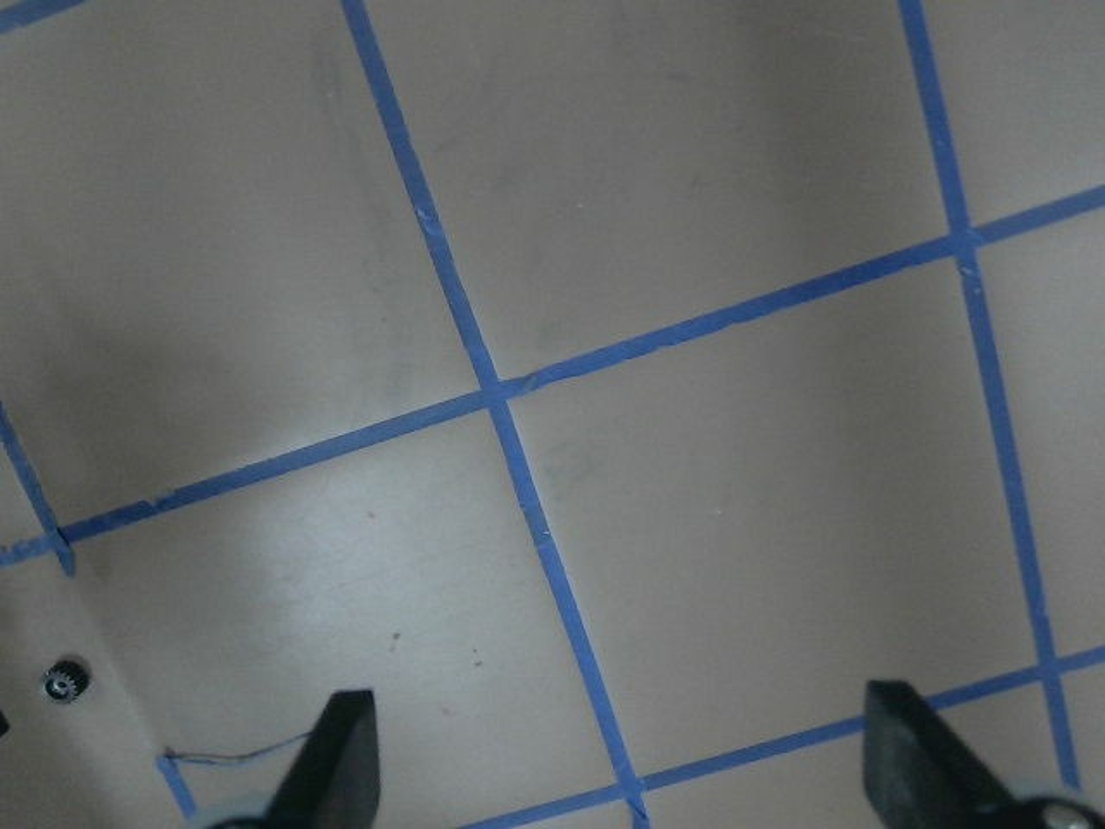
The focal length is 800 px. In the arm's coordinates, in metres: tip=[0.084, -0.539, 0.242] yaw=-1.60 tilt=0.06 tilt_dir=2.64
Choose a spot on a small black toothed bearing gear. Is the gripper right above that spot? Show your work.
Small black toothed bearing gear: pixel (66, 681)
Going straight down, the gripper lands at: (593, 446)
Gap right in the picture ~ -0.293 m
Gap up in the picture ~ -0.128 m
Picture right, in the arm's axes = (cos(yaw), sin(yaw)) = (cos(-1.60), sin(-1.60)) = (-0.029, -1.000)
Picture up, in the arm's axes = (-sin(yaw), cos(yaw)) = (1.000, -0.029)
Move = gap right * picture right + gap up * picture up = -0.293 * (-0.029, -1.000) + (-0.128) * (1.000, -0.029) = (-0.120, 0.297) m
New position = tip + move = (0.084, -0.539) + (-0.120, 0.297) = (-0.036, -0.242) m
Distance to move = sqrt((-0.120)**2 + 0.297**2) = 0.320 m
Lined up (within 0.02 m)? 0.320 >= 0.02, so no
